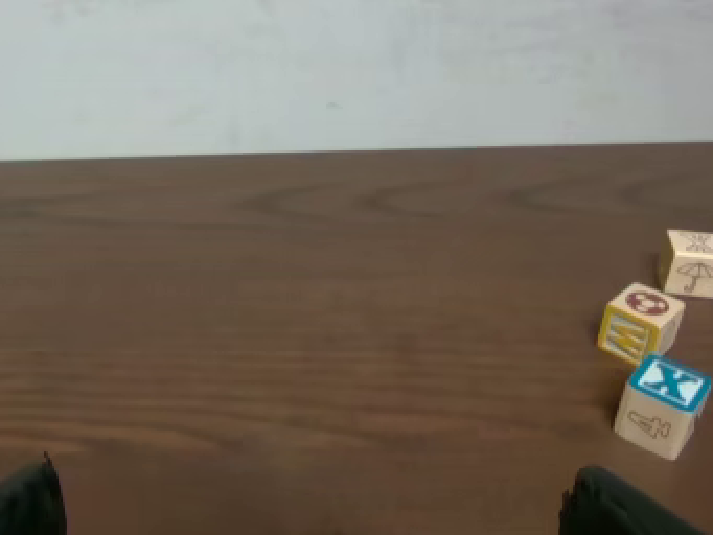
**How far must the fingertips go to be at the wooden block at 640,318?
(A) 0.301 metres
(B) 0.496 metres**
A

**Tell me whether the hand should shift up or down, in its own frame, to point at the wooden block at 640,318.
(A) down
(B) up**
A

